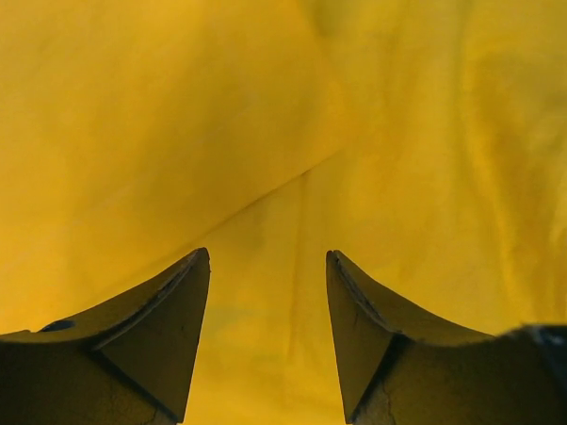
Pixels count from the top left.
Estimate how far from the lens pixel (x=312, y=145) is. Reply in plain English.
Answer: The range from the camera to pixel (x=312, y=145) is 19.6 centimetres.
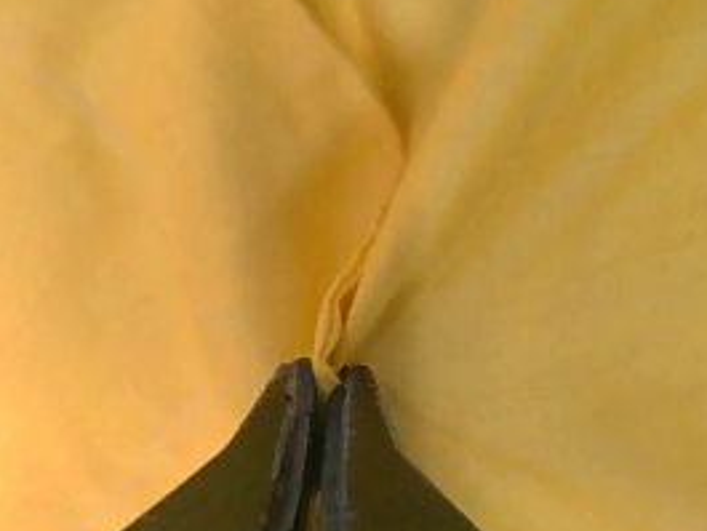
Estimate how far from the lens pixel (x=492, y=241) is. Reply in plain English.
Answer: The range from the camera to pixel (x=492, y=241) is 15.5 centimetres.
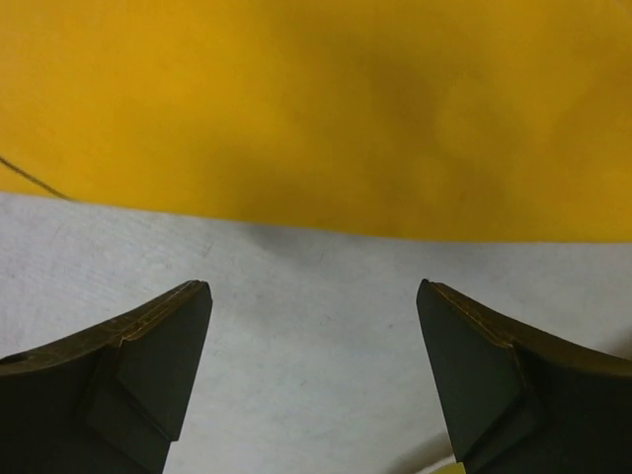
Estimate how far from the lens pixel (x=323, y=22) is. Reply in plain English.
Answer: The range from the camera to pixel (x=323, y=22) is 12.9 centimetres.
